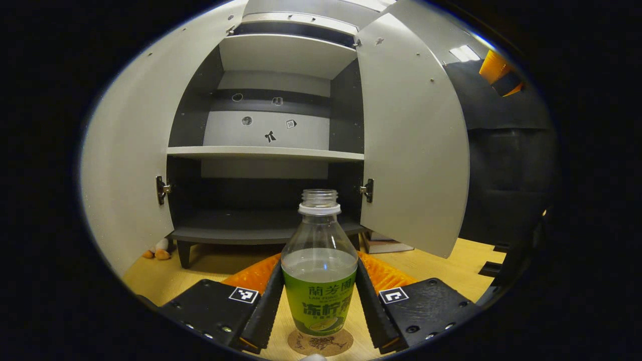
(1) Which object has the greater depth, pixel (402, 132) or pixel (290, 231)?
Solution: Pixel (290, 231).
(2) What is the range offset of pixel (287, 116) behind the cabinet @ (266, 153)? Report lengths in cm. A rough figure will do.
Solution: About 27 centimetres further away.
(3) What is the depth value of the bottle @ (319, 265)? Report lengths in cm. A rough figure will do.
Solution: It's about 10 centimetres away.
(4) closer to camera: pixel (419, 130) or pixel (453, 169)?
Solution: Pixel (453, 169) is closer.
